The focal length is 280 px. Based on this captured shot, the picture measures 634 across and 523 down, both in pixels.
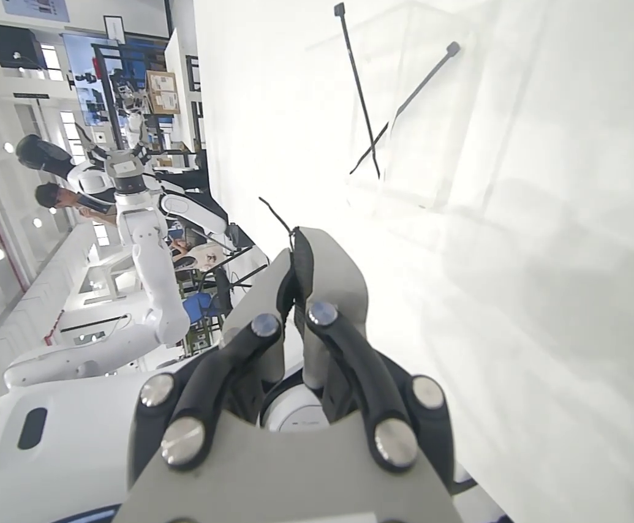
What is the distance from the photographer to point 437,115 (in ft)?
0.486

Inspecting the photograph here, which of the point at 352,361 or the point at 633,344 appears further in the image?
the point at 633,344

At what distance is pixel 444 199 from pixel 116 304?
5.427 metres

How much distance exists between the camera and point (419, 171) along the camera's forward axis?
0.166 m

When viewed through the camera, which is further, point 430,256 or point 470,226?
point 430,256

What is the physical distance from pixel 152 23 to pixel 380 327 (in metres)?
5.512

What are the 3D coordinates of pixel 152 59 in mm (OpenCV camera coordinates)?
(-2159, -2671, 3434)

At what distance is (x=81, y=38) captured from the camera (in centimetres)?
337.1

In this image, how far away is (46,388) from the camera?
0.467 m

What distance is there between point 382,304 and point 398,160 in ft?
0.362

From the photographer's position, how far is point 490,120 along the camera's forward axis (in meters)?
0.125

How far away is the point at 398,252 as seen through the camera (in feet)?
0.643

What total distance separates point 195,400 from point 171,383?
1.1 centimetres

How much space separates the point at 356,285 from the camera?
9.8cm

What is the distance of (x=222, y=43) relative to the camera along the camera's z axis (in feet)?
1.529

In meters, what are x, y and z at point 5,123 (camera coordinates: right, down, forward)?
(-4.636, -2.067, 3.921)

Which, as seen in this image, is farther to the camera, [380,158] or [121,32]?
[121,32]
